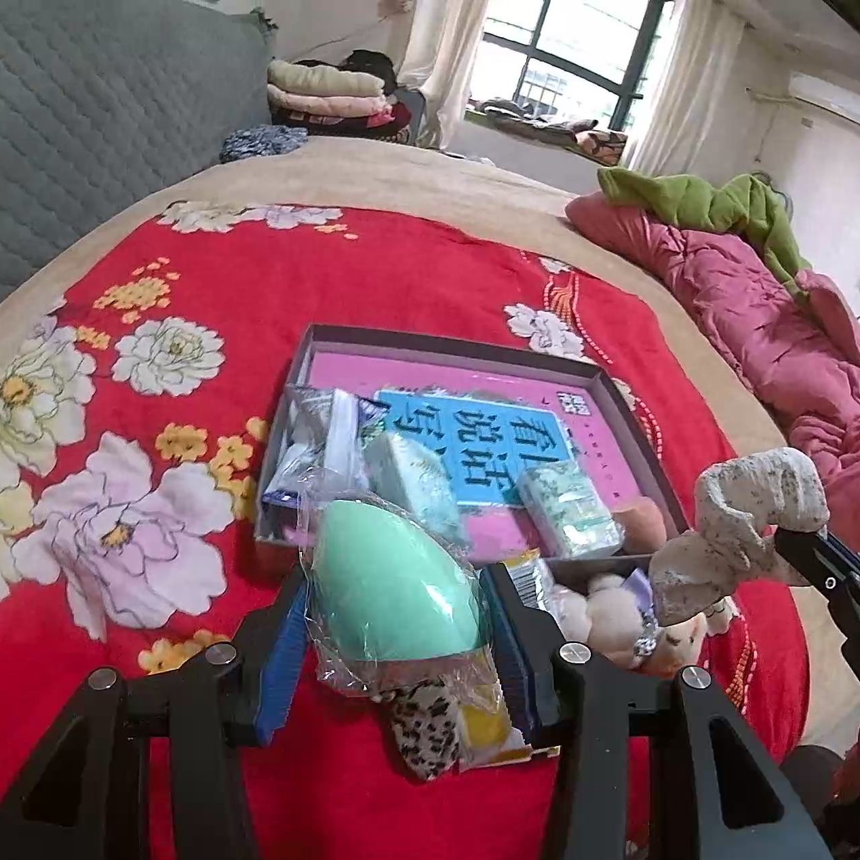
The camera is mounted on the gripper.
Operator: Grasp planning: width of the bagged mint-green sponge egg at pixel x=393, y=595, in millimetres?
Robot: Approximately 39 millimetres.
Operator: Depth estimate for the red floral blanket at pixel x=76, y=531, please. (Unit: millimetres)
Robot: It's about 192 millimetres away.
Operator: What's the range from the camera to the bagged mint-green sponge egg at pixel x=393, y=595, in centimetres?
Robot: The depth is 9.7 centimetres.
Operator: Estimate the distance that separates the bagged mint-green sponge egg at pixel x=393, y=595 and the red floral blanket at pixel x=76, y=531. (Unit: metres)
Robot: 0.215 metres
